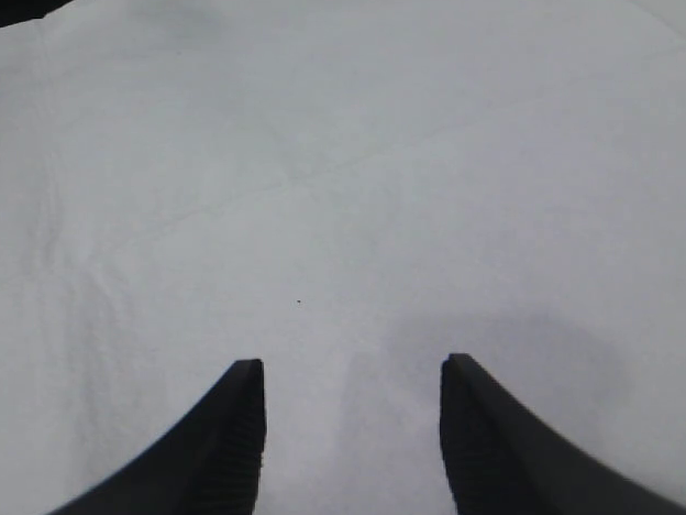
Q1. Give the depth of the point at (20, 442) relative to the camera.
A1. 0.221 m

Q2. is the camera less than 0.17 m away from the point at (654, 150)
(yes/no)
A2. no

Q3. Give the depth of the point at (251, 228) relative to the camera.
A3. 0.264 m

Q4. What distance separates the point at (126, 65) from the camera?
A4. 0.366 m

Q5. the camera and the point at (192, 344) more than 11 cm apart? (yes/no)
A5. yes

